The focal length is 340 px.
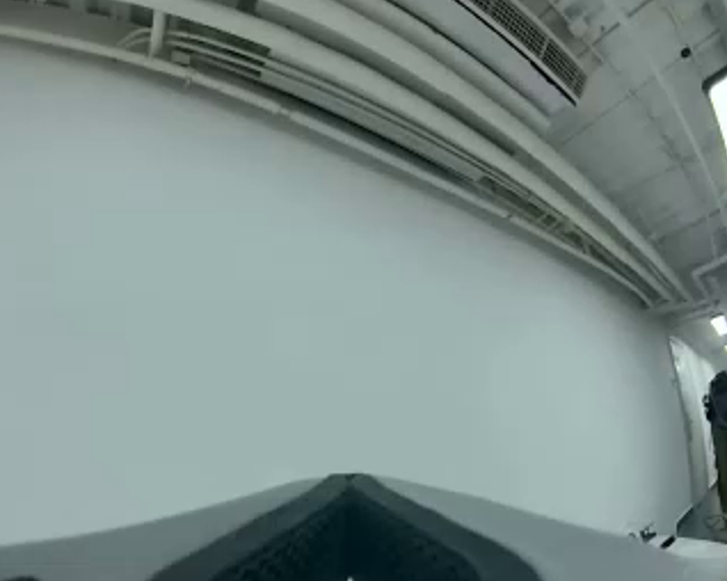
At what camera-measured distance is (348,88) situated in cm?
140.0

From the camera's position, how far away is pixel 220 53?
1.201 metres

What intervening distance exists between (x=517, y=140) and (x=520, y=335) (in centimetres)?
96.9

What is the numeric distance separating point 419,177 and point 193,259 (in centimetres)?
114.6

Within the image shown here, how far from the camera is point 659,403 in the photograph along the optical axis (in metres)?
2.716

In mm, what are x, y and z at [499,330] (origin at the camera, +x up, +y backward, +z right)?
(-192, -1636, 671)

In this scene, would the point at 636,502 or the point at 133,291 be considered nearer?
the point at 133,291

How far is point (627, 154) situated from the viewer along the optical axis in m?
1.955

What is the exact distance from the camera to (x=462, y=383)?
4.458 feet

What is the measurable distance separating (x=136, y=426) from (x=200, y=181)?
2.663 feet

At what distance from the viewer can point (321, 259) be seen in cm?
123.3

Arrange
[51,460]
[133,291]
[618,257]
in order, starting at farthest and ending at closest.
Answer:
1. [618,257]
2. [133,291]
3. [51,460]

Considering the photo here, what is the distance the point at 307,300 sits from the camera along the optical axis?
113.3 cm

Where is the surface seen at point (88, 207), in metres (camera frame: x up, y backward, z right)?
(0.263, -0.856, -0.823)

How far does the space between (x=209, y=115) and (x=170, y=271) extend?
0.726 m

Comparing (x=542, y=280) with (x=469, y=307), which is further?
(x=542, y=280)

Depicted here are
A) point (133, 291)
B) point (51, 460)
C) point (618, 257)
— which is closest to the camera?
point (51, 460)

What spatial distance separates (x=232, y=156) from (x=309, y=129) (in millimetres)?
453

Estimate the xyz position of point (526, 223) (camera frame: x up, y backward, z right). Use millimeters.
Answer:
(424, -2033, 1013)

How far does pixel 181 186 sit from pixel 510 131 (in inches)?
55.61

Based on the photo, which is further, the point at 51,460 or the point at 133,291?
the point at 133,291

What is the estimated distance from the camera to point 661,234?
8.695ft

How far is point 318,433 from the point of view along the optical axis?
0.962 m
